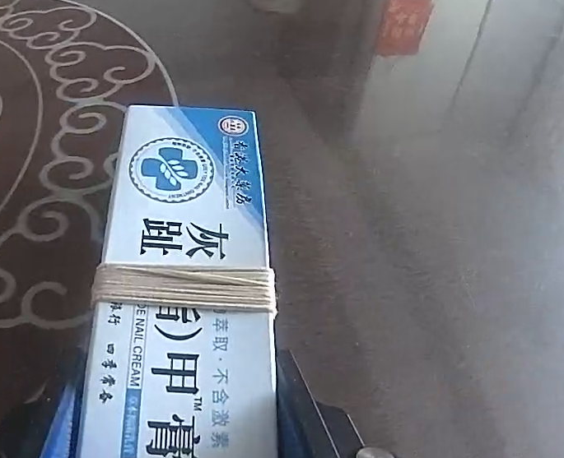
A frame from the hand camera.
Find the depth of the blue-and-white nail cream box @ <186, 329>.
Approx. 107 mm.
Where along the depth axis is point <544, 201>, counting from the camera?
Approx. 220 mm.
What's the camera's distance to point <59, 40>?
Approx. 245 mm.
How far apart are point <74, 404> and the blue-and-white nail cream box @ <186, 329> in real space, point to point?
Approx. 29 mm.
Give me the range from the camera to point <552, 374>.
Approx. 161 mm.
